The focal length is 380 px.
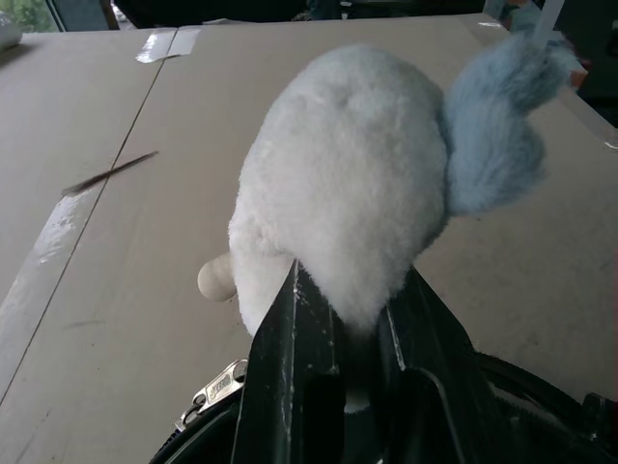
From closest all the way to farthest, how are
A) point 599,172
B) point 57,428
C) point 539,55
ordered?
point 539,55 < point 57,428 < point 599,172

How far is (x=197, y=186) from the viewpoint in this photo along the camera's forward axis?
24.6cm

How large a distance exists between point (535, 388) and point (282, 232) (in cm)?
12.5

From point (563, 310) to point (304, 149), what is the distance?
0.165 m

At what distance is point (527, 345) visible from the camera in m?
0.161

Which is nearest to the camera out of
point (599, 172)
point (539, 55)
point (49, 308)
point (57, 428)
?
point (539, 55)

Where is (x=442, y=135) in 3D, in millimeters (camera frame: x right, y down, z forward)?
(24, -18, 67)

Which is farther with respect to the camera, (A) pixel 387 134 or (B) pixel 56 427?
(B) pixel 56 427

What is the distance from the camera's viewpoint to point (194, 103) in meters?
0.322

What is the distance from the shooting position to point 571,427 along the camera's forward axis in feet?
0.420

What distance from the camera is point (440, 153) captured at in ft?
0.215

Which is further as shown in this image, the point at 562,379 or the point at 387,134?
the point at 562,379

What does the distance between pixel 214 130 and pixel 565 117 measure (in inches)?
10.54

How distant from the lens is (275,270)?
3.28 inches

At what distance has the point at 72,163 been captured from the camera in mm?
270

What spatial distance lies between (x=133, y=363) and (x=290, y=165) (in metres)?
0.137

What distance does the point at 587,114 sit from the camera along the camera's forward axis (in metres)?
0.291

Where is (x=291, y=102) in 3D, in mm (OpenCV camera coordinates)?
(-4, -26, 74)

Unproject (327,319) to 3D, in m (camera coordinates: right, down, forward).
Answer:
(0.003, 0.013, 0.061)

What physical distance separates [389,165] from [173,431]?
0.132 m

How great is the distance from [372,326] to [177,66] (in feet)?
1.290

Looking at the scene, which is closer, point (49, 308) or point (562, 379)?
point (562, 379)

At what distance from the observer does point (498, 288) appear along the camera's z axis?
0.183 m
